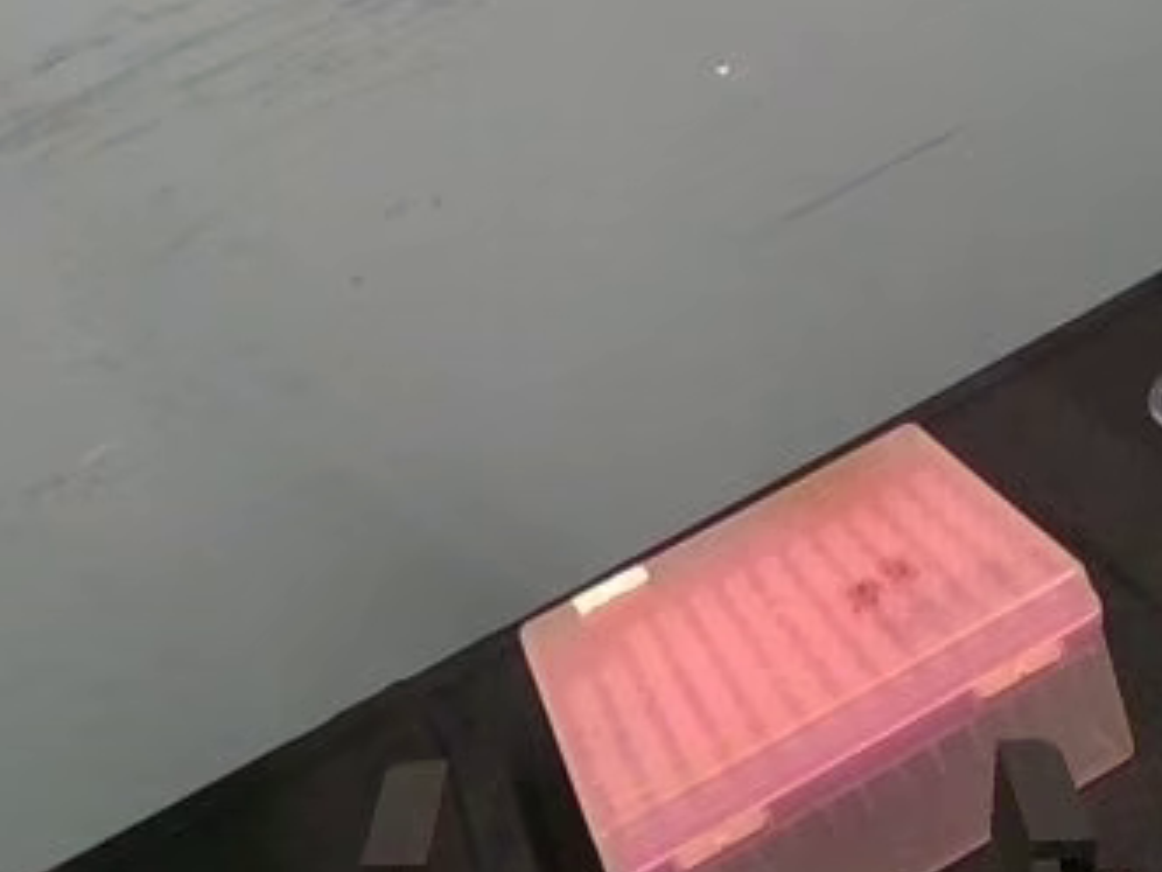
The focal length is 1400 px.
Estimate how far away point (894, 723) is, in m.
0.289
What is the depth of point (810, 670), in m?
0.306
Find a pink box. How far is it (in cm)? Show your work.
Location: (806, 663)
Edge pixels: (589, 829), (1084, 566)
Size in the image = sqrt((1084 - 589)**2 + (829 - 566)**2) = 561 px
Real size ~ 11.8 cm
Distance from the camera = focal length * real size / size in the image = 1400 * 11.8 / 561 = 29.4 cm
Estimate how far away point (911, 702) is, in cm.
29.0
